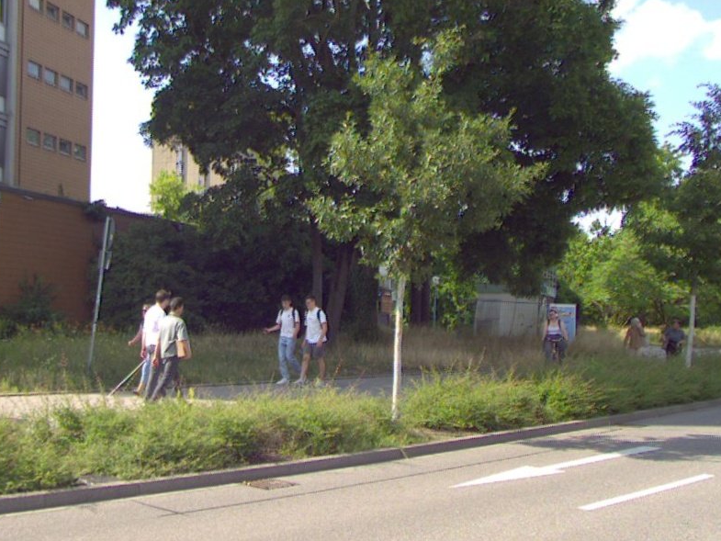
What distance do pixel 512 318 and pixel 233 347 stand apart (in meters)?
18.7

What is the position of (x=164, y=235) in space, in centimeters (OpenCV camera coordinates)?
(-704, -123, 3233)

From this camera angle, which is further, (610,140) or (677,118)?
(610,140)

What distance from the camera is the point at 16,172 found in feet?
156

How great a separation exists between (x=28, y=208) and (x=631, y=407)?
19.3 metres

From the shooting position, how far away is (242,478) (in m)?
9.13

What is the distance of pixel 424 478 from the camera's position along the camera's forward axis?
31.0 feet

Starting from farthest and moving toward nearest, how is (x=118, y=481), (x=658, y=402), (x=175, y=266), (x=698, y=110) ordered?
(x=175, y=266)
(x=698, y=110)
(x=658, y=402)
(x=118, y=481)

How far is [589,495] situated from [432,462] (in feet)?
7.35

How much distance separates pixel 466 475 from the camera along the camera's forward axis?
9806 millimetres

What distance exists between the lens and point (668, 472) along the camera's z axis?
10430 millimetres

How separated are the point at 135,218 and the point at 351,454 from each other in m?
25.5

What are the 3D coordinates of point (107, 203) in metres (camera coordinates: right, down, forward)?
(-9.82, -2.55, 34.52)

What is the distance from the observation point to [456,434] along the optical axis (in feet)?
41.1

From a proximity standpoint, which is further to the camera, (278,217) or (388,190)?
(278,217)

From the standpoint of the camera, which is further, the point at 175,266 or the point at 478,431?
the point at 175,266

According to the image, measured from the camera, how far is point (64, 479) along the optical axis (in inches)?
308

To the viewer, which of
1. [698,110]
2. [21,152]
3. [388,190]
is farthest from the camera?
[21,152]

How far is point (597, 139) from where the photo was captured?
25.5m

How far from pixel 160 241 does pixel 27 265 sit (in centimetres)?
503

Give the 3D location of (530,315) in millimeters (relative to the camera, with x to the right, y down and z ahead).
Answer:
(6814, 1834, 39206)

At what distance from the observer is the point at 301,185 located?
23592 mm

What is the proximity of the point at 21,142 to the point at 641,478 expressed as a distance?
44453 millimetres
